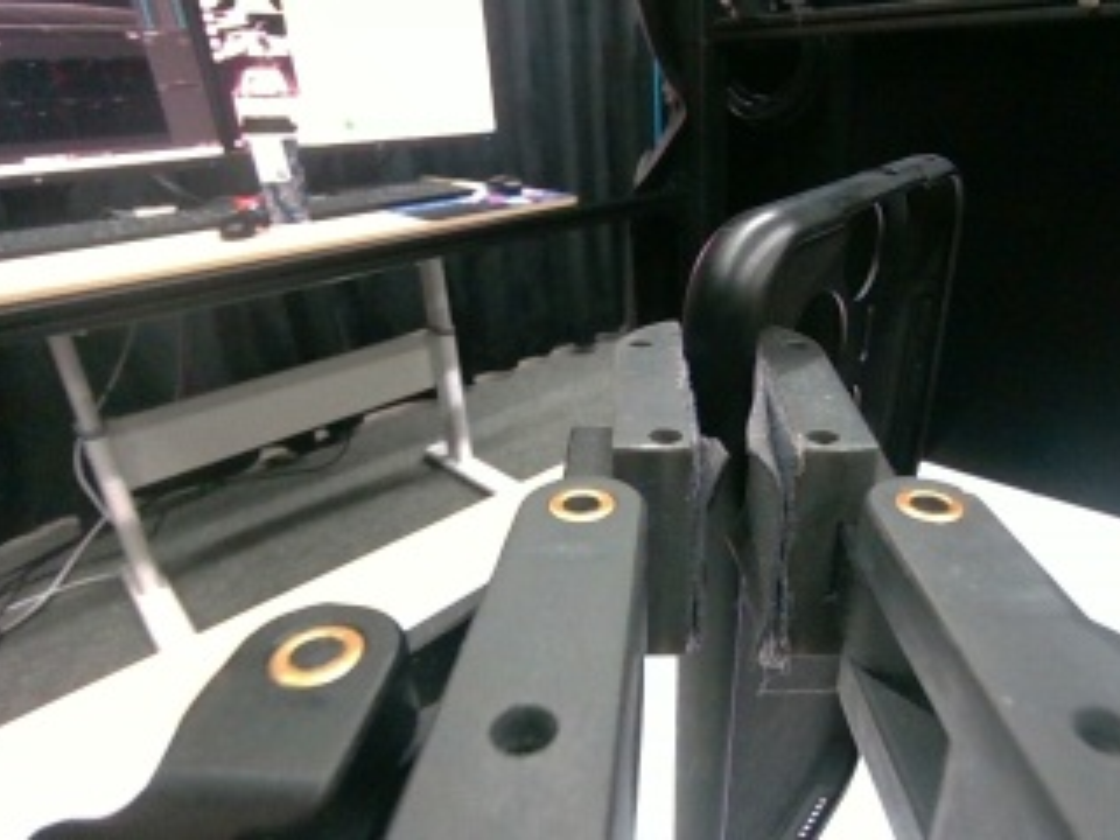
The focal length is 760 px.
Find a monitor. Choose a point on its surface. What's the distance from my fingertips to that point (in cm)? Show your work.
Where the fingertips would meet: at (728, 433), depth ~ 11.2 cm
Monitor: at (376, 64), depth ~ 157.6 cm
Ahead = object depth - fingertip depth = 157.6 - 11.2 = 146.4 cm
Right of the fingertips ~ -60.4 cm
Down from the fingertips ~ -74.4 cm
Distance = sqrt(ahead**2 + right**2 + down**2) = sqrt(146.4**2 + (-60.4)**2 + (-74.4)**2) = 175.0 cm
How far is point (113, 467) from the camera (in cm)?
144.8
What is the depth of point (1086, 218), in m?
1.078
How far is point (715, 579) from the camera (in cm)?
11.7
